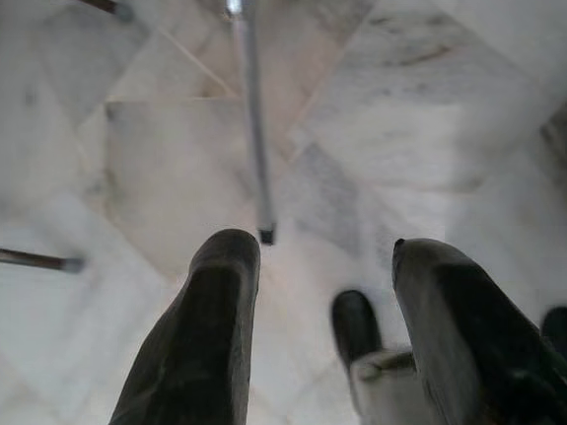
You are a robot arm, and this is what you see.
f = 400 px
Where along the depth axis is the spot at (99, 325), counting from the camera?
68.7 centimetres.
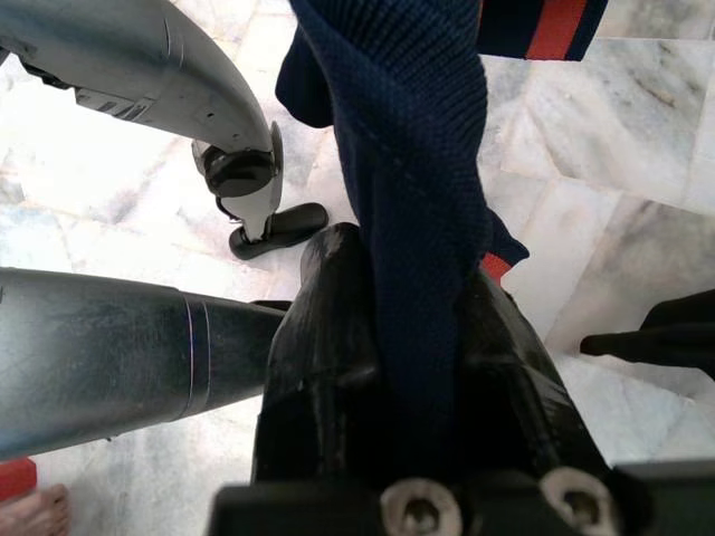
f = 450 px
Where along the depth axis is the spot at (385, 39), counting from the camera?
5.9 centimetres.
